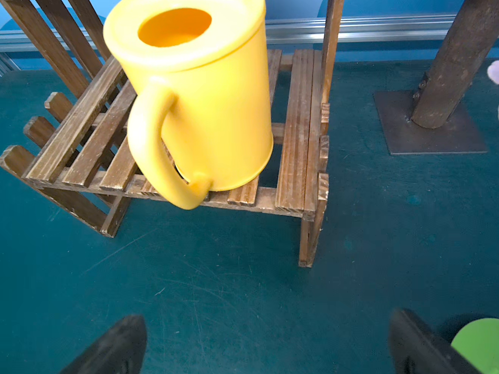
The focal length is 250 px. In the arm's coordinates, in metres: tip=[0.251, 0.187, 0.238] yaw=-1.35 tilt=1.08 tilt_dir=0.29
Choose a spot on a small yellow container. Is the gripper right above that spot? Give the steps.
Small yellow container: pixel (184, 29)
Going straight down, the gripper lands at: (283, 366)
Gap right in the image ≈ -0.047 m
Gap up in the image ≈ 0.155 m
Image right, in the arm's axes = (cos(yaw), sin(yaw)) = (cos(-1.35), sin(-1.35)) = (0.219, -0.976)
Image up, in the arm's axes = (-sin(yaw), cos(yaw)) = (0.976, 0.219)
Move = gap right × image right + gap up × image up = -0.047 × (0.219, -0.976) + 0.155 × (0.976, 0.219) = (0.141, 0.080) m
New position = tip + move = (0.251, 0.187) + (0.141, 0.080) = (0.392, 0.267) m
Distance to move = √(0.141² + 0.080²) = 0.162 m
Lined up (within 0.02 m)? 0.162 ≥ 0.02, so no
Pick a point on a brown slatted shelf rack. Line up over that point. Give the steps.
Brown slatted shelf rack: pixel (63, 173)
Going straight down, the gripper lands at: (283, 366)
Gap right in the image ≈ -0.214 m
Gap up in the image ≈ 0.148 m
Image right, in the arm's axes = (cos(yaw), sin(yaw)) = (cos(-1.35), sin(-1.35)) = (0.219, -0.976)
Image up, in the arm's axes = (-sin(yaw), cos(yaw)) = (0.976, 0.219)
Move = gap right × image right + gap up × image up = -0.214 × (0.219, -0.976) + 0.148 × (0.976, 0.219) = (0.098, 0.241) m
New position = tip + move = (0.251, 0.187) + (0.098, 0.241) = (0.349, 0.428) m
Distance to move = √(0.098² + 0.241²) = 0.260 m
Lined up already (within 0.02 m)? 0.260 ≥ 0.02, so no
